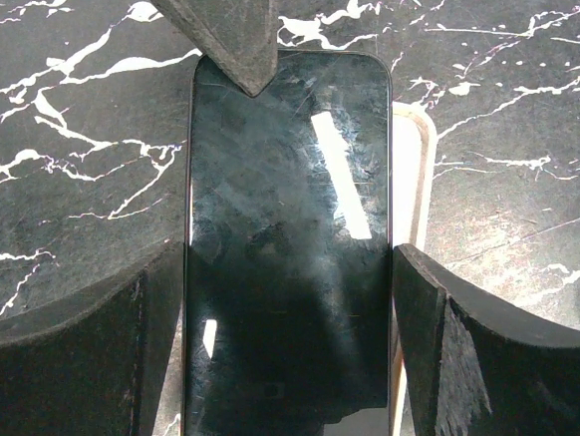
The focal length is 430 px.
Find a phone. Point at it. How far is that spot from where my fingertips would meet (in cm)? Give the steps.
Where the fingertips would meet: at (288, 252), depth: about 14.9 cm
Phone: at (288, 253), depth: about 14.2 cm
Forward = object depth - fingertip depth = 14.2 - 14.9 = -0.7 cm
Right of the fingertips: about 0.0 cm
Down from the fingertips: about 0.0 cm
Straight-line distance = sqrt(forward^2 + right^2 + down^2) = sqrt((-0.7)^2 + 0.0^2 + 0.0^2) = 0.7 cm
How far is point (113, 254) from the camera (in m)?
0.175
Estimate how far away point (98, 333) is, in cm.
8.7
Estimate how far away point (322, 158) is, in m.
0.146
